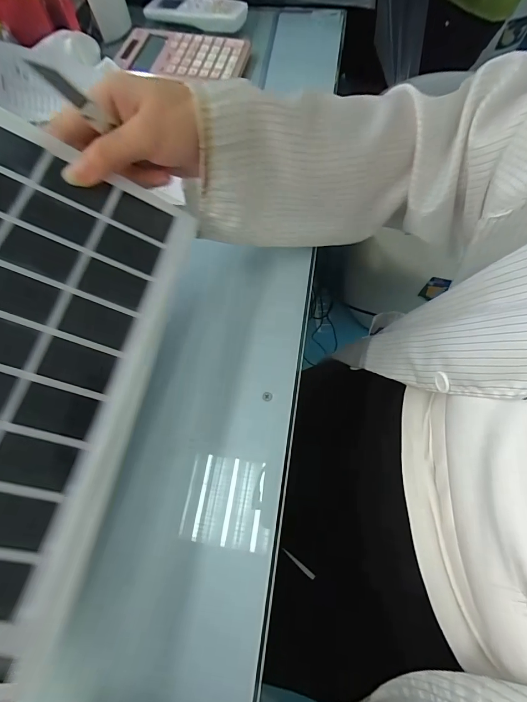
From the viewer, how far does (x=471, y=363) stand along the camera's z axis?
0.807 ft

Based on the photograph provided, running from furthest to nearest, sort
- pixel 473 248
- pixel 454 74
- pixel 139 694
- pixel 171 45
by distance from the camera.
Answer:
pixel 454 74, pixel 171 45, pixel 473 248, pixel 139 694

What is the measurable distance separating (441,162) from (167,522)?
0.377 m

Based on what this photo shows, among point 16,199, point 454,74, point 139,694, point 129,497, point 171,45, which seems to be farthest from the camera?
point 454,74

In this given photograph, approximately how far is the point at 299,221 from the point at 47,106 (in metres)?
0.417

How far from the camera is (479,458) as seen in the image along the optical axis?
0.768ft

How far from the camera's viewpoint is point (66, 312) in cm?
21.6

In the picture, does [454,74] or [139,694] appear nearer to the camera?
[139,694]

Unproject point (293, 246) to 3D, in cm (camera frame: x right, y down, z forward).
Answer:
(2.8, -10.0, 33.3)

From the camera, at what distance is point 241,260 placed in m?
0.327

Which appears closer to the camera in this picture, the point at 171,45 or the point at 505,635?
the point at 505,635

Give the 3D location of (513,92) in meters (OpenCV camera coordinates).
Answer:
(0.182, -0.188, 0.254)

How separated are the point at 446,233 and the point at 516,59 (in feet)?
0.417

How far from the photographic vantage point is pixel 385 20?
65.5cm

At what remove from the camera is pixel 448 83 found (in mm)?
815

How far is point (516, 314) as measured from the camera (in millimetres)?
216

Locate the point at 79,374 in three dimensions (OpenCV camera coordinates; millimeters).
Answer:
(-112, 14, 211)

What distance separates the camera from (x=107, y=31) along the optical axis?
0.539 metres

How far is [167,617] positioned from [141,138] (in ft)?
1.054

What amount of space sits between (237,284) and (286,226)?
70 millimetres

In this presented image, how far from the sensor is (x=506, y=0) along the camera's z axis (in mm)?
744

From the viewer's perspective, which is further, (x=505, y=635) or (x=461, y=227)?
(x=461, y=227)

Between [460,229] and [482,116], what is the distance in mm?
95
